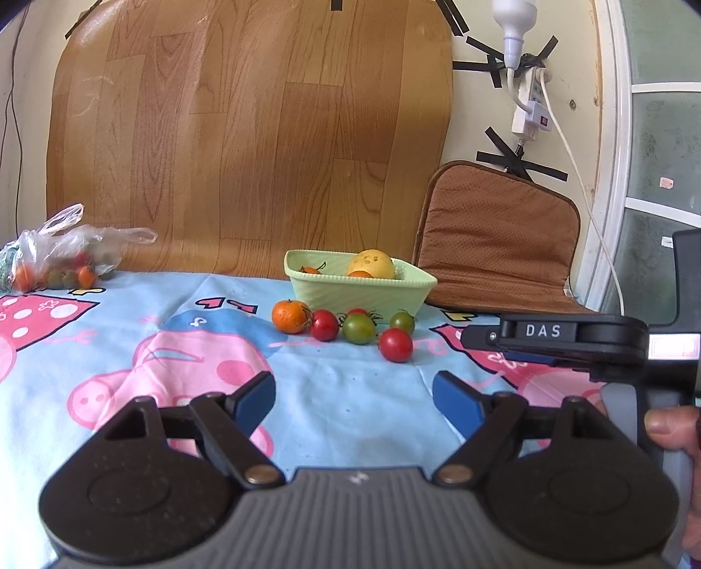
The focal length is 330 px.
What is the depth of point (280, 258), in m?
0.52
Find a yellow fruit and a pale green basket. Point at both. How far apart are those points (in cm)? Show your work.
Yellow fruit: at (373, 261), depth ≈ 43.7 cm
Pale green basket: at (332, 291), depth ≈ 33.0 cm
Difference across the image ≈ 6.3 cm
Depth difference = 43.7 - 33.0 = 10.7 cm
Straight-line distance = sqrt(difference across the image^2 + depth difference^2) = sqrt(6.3^2 + 10.7^2) = 12.4 cm
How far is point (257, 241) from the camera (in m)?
0.52
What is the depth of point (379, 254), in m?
0.45
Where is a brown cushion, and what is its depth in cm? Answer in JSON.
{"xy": [495, 237], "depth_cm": 55.4}
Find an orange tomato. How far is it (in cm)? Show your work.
Pixel: (290, 317)
Edges: (291, 300), (291, 334)
Apparent size = 334 - 300 = 34 px
Actual size ≈ 3.2 cm
Distance from the camera = focal length * actual size / apparent size = 330 * 3.2 / 34 = 31.1 cm
